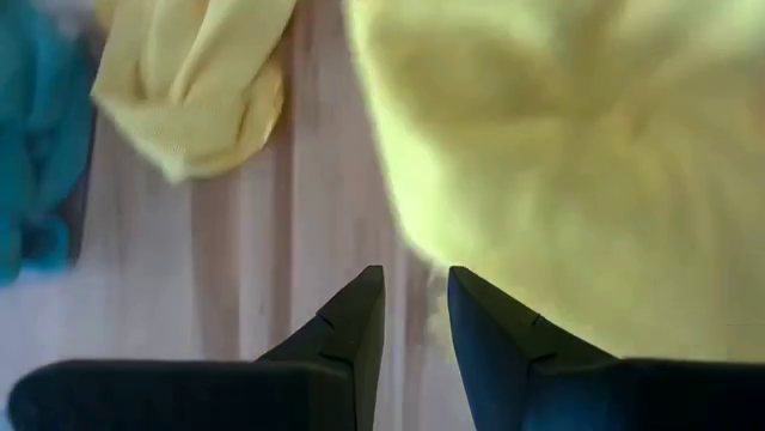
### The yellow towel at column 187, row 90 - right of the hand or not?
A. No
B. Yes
A

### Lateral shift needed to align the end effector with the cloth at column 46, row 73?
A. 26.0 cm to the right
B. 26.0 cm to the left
B

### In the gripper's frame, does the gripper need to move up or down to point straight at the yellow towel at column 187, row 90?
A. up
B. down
A

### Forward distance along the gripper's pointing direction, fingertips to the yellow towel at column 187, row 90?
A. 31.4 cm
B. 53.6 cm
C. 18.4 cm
C

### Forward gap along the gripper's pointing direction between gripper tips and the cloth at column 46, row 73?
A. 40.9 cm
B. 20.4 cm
B

